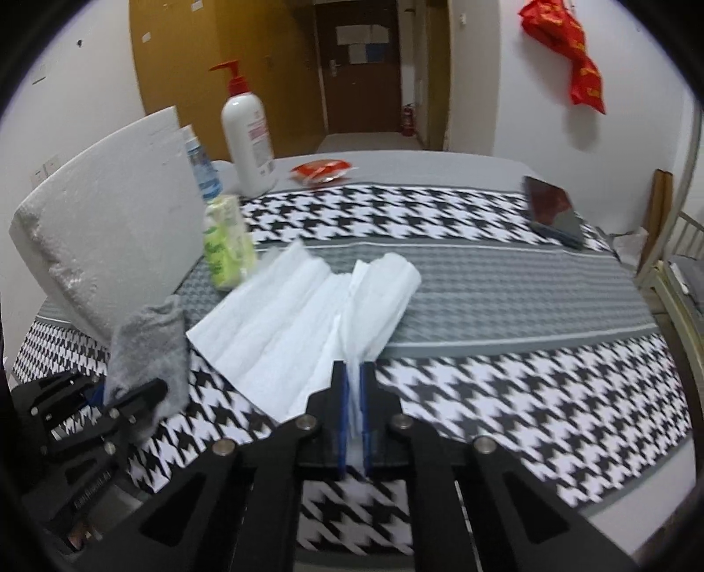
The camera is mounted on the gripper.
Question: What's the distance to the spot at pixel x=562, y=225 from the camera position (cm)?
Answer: It's roughly 23.6cm from the lens.

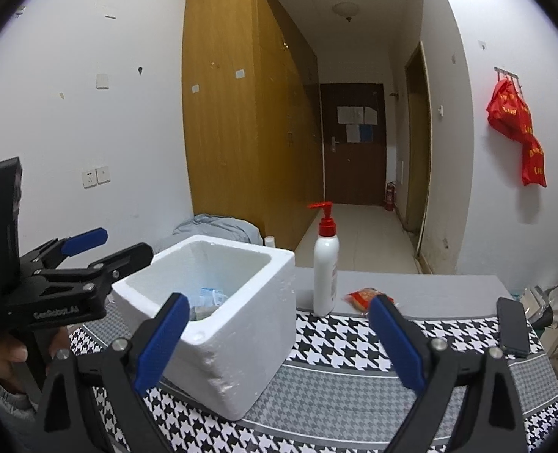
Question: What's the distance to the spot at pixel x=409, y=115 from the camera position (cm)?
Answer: It's roughly 218.7cm from the lens.

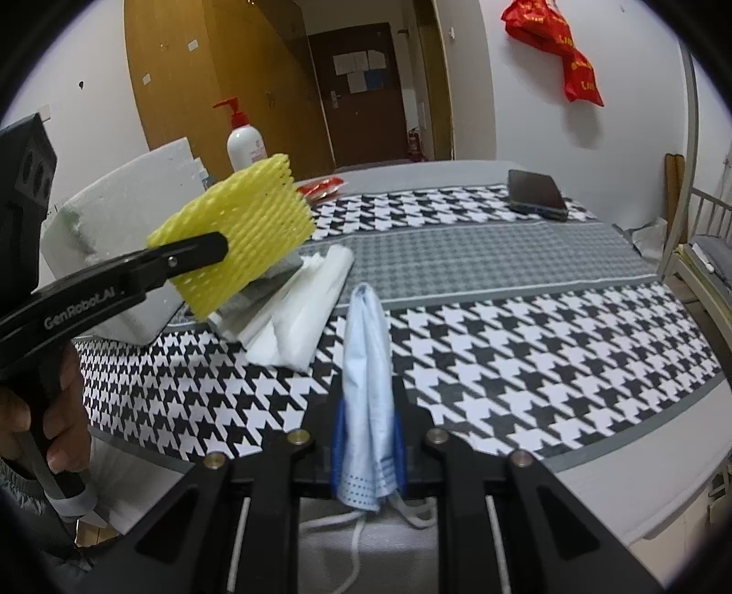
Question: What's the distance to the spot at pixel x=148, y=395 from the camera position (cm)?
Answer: It's roughly 17.0cm from the lens.

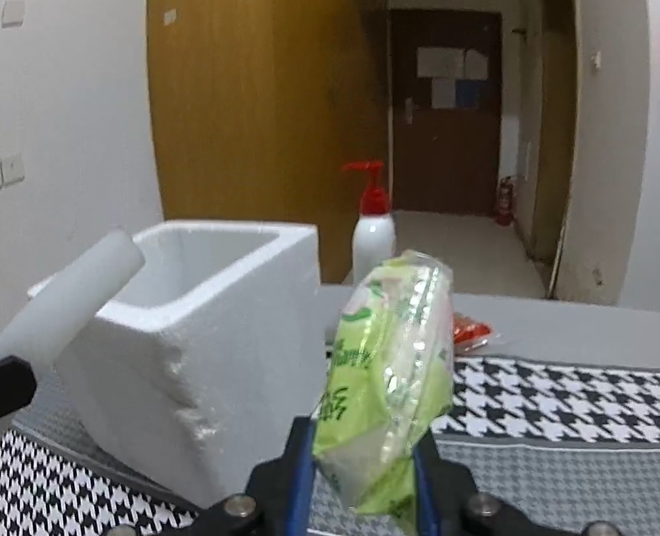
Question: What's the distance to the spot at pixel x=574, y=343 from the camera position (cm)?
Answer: It's roughly 41.8cm from the lens.

